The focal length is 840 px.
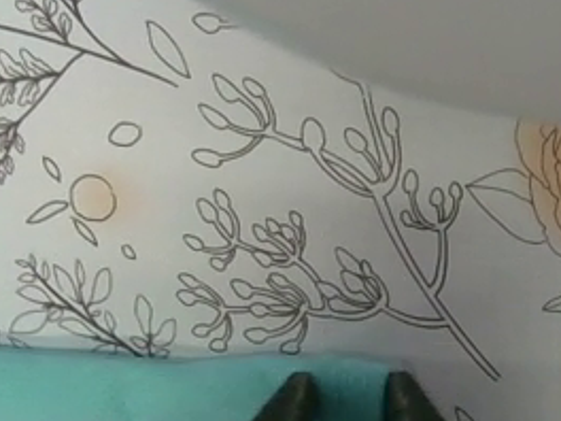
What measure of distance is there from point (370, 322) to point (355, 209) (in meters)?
0.021

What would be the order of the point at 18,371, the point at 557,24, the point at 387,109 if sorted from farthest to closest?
the point at 18,371 → the point at 387,109 → the point at 557,24

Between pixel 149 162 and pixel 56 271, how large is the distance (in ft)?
0.096

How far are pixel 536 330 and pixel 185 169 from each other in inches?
2.69

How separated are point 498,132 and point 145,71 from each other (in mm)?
62

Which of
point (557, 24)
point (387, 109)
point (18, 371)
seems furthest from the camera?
point (18, 371)

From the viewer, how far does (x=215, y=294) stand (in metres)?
0.155

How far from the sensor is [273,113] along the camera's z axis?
147 millimetres

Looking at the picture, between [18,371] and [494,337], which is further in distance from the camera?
[18,371]

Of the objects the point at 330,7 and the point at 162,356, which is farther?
the point at 162,356

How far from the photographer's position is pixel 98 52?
0.153 m

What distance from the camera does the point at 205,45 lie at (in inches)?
5.84

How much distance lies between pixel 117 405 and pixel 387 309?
5.6cm

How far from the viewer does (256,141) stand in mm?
149

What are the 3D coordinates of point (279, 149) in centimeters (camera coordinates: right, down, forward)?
(0.0, -1.0, 14.8)

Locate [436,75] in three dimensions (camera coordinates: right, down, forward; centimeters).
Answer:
(2.5, -2.2, 13.6)

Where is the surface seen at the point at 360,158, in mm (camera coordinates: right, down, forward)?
(14, -9, 144)

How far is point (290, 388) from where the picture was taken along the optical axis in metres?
0.134

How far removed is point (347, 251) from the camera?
148mm

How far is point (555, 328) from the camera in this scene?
0.140 m

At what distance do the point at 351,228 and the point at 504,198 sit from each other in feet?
0.088

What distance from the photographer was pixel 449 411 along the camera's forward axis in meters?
0.148

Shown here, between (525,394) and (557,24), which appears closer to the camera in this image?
(557,24)
